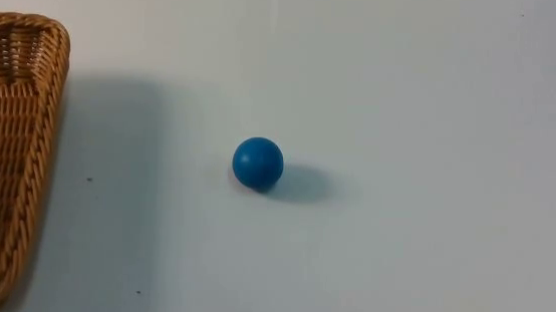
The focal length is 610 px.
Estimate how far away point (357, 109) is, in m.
0.596
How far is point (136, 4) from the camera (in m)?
0.686
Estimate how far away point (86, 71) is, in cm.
61.1
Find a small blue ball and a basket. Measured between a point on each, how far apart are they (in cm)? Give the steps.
Small blue ball: at (257, 163), depth ≈ 49.7 cm
Basket: at (48, 104), depth ≈ 48.6 cm
Gap in the image plane ≈ 17.1 cm
Depth gap = 49.7 − 48.6 = 1.1 cm
Straight-line distance = √(gap in the image plane² + depth gap²) = √(17.1² + 1.1²) = 17.1 cm
